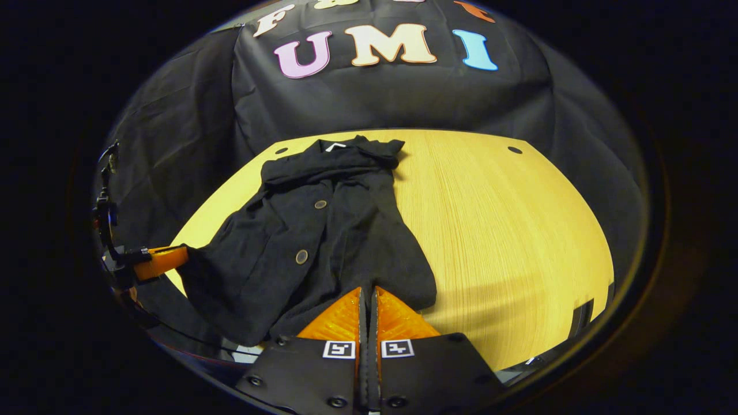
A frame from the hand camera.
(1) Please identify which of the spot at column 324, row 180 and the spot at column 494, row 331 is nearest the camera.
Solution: The spot at column 494, row 331
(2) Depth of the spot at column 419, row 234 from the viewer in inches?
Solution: 10.1 inches
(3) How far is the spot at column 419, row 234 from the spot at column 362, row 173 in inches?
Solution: 6.9 inches
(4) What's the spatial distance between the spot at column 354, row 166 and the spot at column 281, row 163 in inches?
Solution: 7.6 inches
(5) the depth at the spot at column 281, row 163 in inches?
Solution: 16.0 inches
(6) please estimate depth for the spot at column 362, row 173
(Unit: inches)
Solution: 13.7 inches
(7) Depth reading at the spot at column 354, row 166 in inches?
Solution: 13.9 inches
